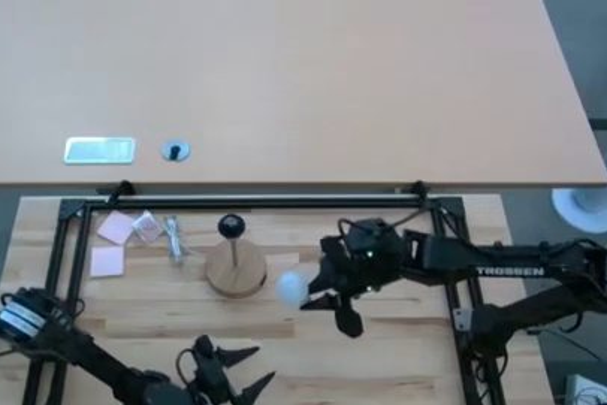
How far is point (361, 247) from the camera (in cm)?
74.1
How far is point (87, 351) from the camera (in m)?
0.703
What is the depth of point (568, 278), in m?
0.675
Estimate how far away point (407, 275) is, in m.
0.747
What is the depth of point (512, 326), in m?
0.861
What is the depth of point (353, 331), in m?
0.806
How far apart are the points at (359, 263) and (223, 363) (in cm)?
30.5
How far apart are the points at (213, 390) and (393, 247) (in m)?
0.370
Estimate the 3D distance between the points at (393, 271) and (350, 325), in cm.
11.4
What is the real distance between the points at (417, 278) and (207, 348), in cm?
38.0
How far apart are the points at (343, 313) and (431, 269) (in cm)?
15.7
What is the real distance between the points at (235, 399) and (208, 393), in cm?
5.4
